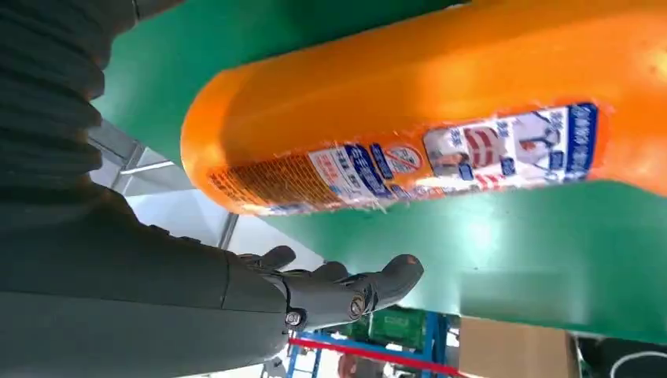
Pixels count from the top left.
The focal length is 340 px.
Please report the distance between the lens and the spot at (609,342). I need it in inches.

around 25.9 in

